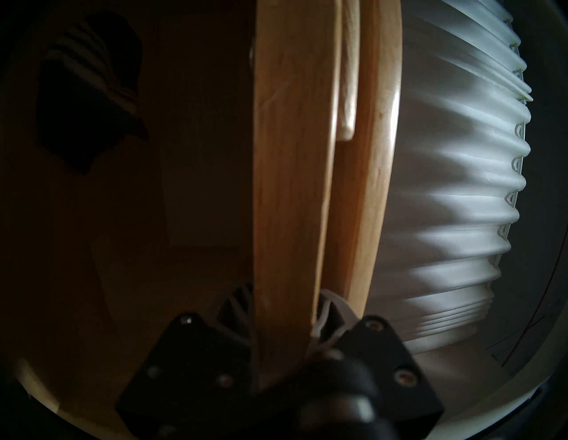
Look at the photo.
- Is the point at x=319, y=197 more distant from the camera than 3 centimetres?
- yes
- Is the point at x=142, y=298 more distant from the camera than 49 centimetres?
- no
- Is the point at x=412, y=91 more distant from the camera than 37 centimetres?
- yes
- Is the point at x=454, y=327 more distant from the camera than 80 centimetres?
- yes
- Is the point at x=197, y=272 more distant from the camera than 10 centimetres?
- yes
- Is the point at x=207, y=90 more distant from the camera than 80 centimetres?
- no
